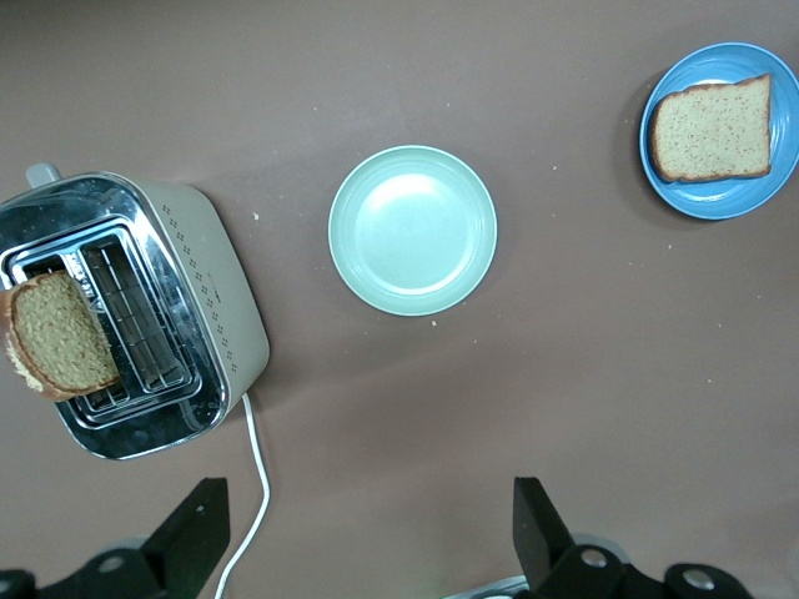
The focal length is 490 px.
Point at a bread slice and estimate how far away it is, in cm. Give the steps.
Location: (708, 131)
Opposite edges: (650, 135), (768, 124)
Apparent size = √((768 - 650)² + (135 - 124)²) = 119 px
Physical size ≈ 13.6 cm
Distance = focal length · physical size / apparent size = 490 · 13.6 / 119 = 56.0 cm
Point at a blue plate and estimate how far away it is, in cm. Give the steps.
Location: (722, 63)
Opposite edges: (719, 44), (719, 219)
Apparent size = 219 - 44 = 175 px
Physical size ≈ 20.1 cm
Distance = focal length · physical size / apparent size = 490 · 20.1 / 175 = 56.3 cm
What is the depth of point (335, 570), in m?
0.671
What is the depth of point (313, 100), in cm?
56.3
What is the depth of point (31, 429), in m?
0.622
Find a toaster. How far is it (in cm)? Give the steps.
Location: (145, 246)
Opposite edges: (76, 176), (193, 437)
Apparent size = √((193 - 76)² + (437 - 176)²) = 286 px
Physical size ≈ 24.5 cm
Distance = focal length · physical size / apparent size = 490 · 24.5 / 286 = 42.0 cm
